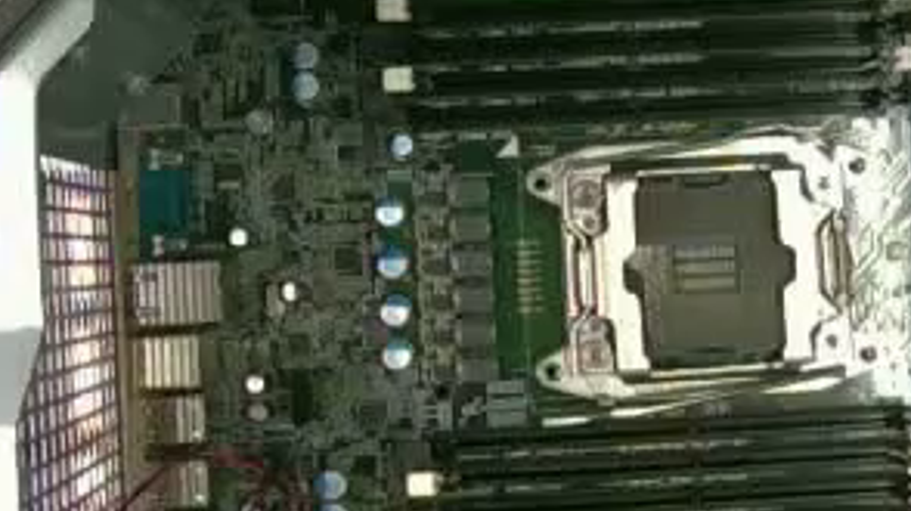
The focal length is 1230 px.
Q1. Does the CPU socket stretch wider than 18 centimetres? True or false?
A1. False.

Q2. How far does the CPU socket lie from the point of view of this shot in centimeters? Just the number.
A2. 36.0

